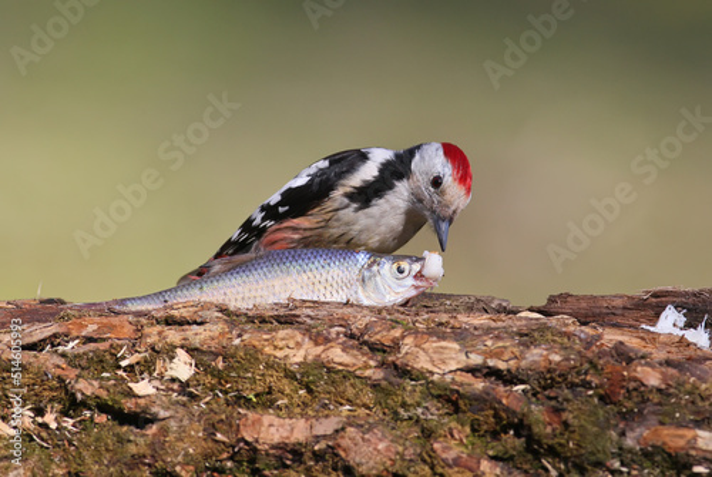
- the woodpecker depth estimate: 50 cm.
